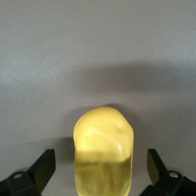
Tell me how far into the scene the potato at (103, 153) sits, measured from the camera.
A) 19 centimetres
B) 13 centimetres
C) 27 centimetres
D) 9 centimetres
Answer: B) 13 centimetres
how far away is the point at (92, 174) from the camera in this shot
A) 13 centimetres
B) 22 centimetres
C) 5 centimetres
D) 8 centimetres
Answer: A) 13 centimetres
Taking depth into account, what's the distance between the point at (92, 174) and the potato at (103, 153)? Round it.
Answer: 2 centimetres
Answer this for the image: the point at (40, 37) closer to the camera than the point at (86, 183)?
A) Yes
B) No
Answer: B) No
